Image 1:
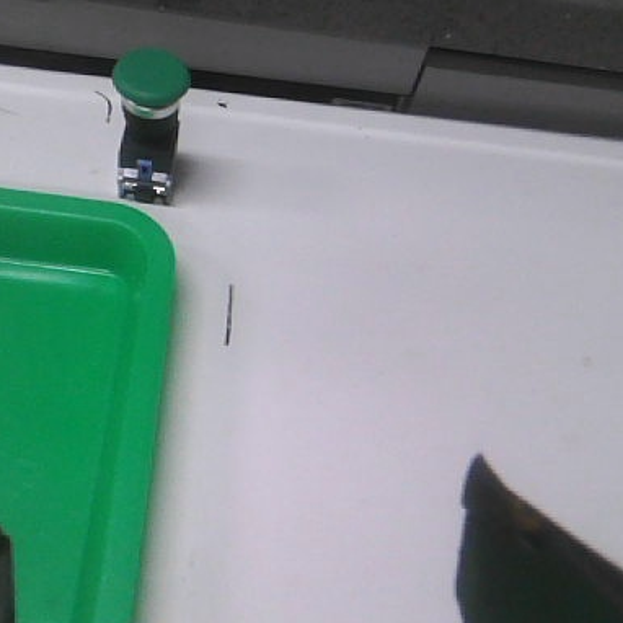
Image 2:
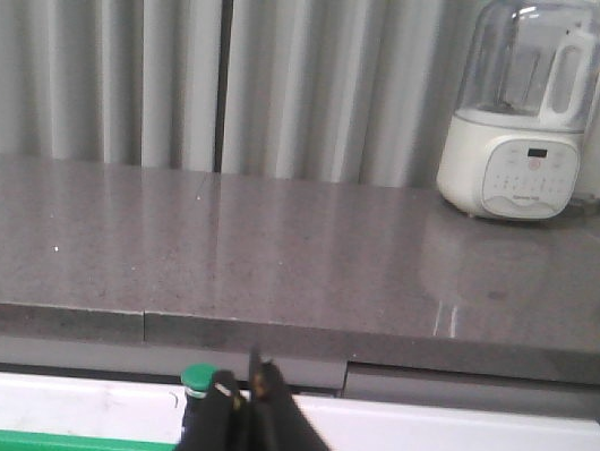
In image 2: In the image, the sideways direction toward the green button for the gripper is left.
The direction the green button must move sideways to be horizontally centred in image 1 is right.
